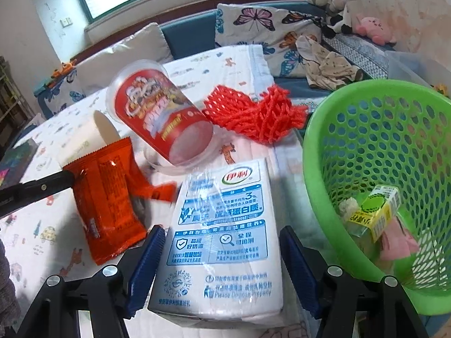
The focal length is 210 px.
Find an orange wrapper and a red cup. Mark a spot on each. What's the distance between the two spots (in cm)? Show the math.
Orange wrapper: at (108, 201), depth ≈ 18.3 cm
Red cup: at (159, 112), depth ≈ 18.3 cm
Difference across the image ≈ 9.9 cm
Depth difference = 18.3 - 18.3 = 0.0 cm
Distance = sqrt(difference across the image^2 + depth difference^2) = sqrt(9.9^2 + 0.0^2) = 9.9 cm
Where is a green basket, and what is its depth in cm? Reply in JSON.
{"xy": [316, 166], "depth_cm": 15.6}
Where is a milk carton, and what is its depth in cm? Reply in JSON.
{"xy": [220, 238], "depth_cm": 10.4}
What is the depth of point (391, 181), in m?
0.287
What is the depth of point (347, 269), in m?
0.111
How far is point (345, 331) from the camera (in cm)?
4.3
